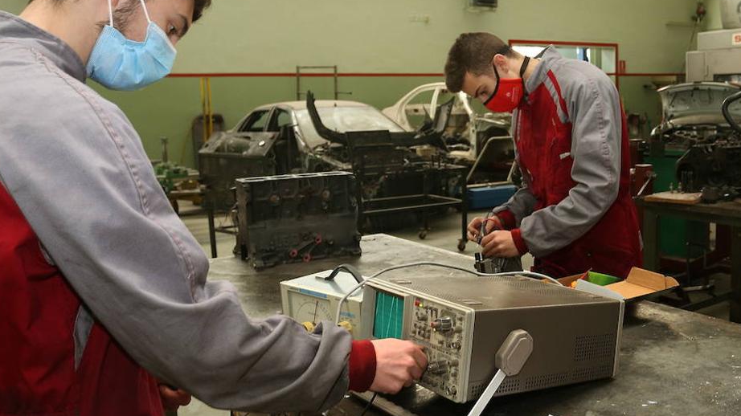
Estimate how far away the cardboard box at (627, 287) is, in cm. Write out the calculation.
Endpoints: (573, 288), (675, 278)
Actual size ≈ 27.4 cm
Size in pixels = sqrt((675 - 573)^2 + (288 - 278)^2) = 102 px
Focal length ≈ 690 px
Distance = focal length * actual size / size in pixels = 690 * 27.4 / 102 = 185.4 cm
